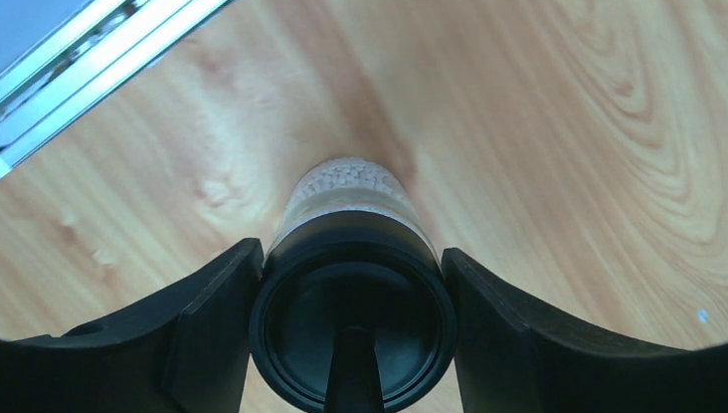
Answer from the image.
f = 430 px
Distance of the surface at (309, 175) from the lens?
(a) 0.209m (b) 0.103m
(a)

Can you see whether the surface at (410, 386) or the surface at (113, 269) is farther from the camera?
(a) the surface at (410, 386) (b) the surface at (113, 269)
(b)

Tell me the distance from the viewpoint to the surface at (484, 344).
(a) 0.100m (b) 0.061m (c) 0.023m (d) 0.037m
(a)

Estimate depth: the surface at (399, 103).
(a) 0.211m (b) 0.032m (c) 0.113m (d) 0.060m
(a)

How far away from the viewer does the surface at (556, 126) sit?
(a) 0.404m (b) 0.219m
(b)

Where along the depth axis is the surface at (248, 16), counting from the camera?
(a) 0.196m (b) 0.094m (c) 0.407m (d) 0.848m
(a)

